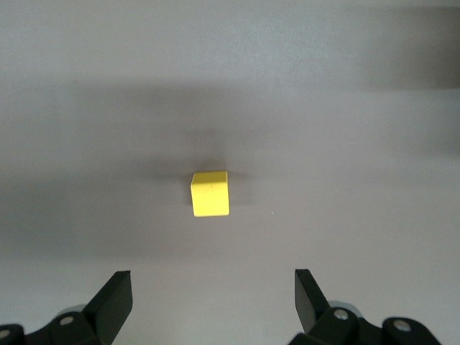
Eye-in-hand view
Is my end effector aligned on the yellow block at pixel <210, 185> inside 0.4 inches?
no

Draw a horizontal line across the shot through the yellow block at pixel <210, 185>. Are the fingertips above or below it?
below

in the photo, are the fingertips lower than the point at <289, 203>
yes

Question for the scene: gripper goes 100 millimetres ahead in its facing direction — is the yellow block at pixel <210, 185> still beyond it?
yes

